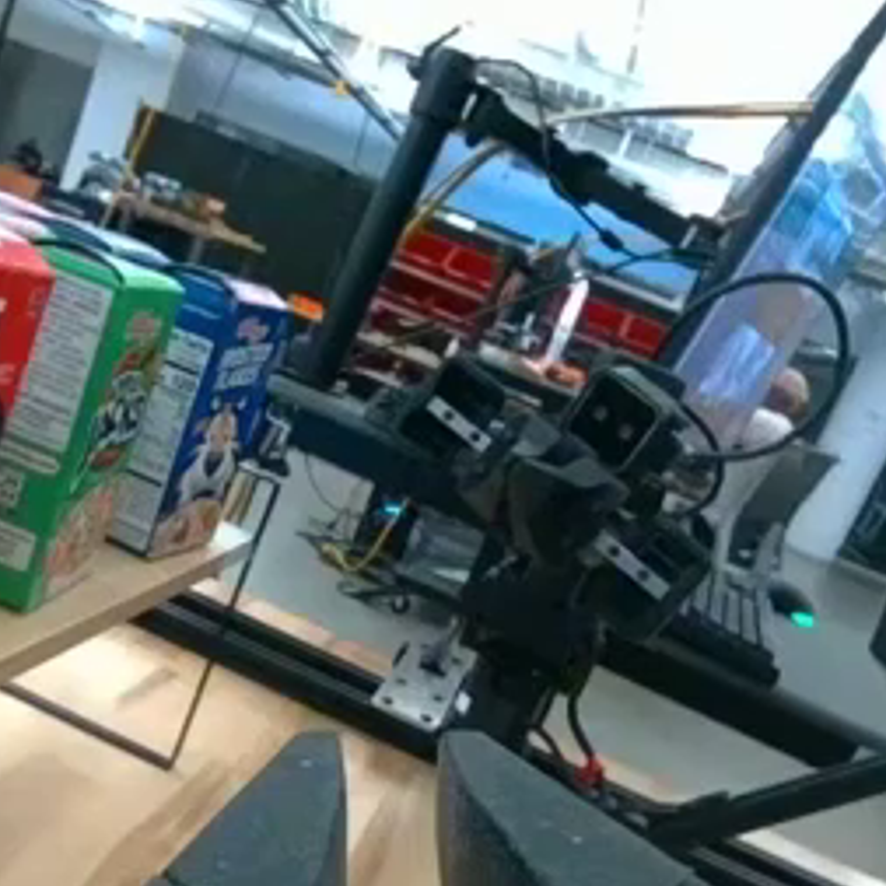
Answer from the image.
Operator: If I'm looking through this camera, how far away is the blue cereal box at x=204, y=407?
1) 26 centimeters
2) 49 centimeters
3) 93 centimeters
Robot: 2)
